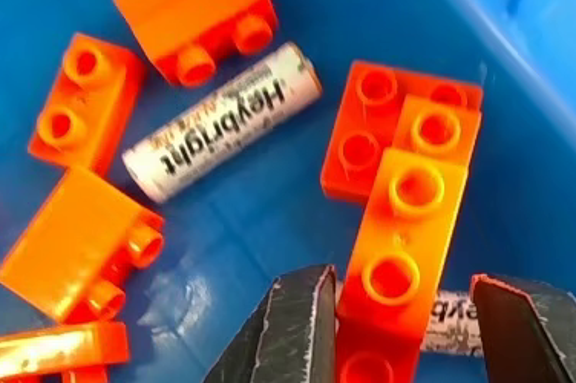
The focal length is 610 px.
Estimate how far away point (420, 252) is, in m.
0.103
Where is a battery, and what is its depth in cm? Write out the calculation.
Pixel: (451, 324)
Edge pixels: (451, 355), (457, 291)
Span in the image = sqrt((457 - 451)^2 + (355 - 291)^2) = 64 px
Real span: about 1.4 cm
Depth = focal length * real span / span in the image = 610 * 1.4 / 64 = 13.3 cm
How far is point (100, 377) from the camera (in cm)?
13.7
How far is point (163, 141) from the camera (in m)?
0.136
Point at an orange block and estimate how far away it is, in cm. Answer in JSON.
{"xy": [394, 253], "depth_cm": 10.0}
